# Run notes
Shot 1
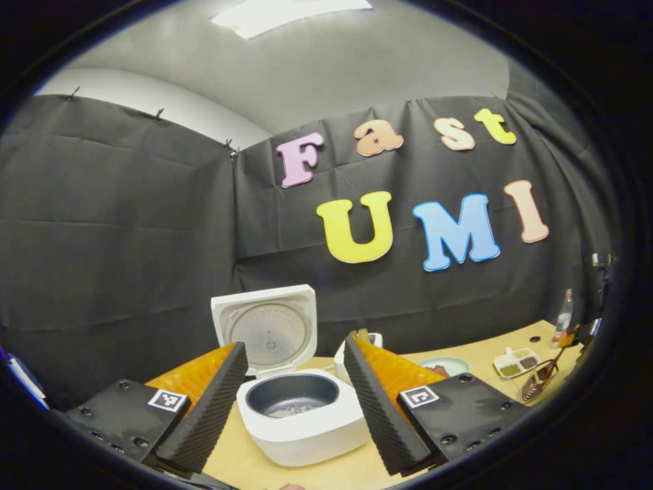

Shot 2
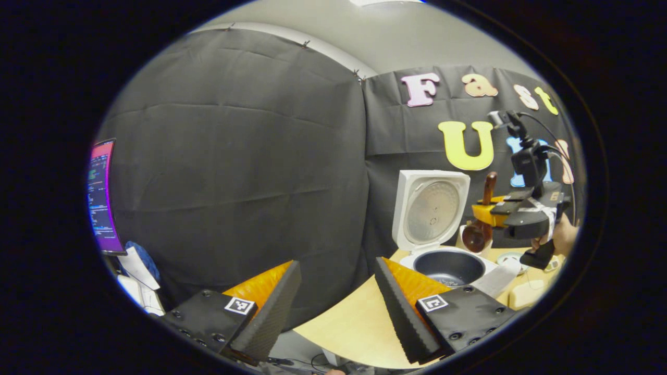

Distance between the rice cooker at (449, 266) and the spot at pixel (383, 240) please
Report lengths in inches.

About 26.9 inches.

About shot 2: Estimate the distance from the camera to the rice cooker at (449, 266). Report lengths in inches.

Somewhere near 15.9 inches.

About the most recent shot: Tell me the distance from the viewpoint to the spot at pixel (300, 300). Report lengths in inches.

The spot at pixel (300, 300) sits about 29.9 inches away.

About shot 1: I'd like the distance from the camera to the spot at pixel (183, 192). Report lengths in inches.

The camera is 36.2 inches from the spot at pixel (183, 192).

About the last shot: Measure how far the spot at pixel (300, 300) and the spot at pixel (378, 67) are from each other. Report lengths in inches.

Somewhere around 160.0 inches.

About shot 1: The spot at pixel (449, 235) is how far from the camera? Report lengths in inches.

Its depth is about 31.5 inches.

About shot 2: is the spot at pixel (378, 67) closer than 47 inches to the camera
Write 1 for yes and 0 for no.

0

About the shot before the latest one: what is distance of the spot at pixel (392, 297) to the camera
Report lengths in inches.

The spot at pixel (392, 297) sits about 34.5 inches away.

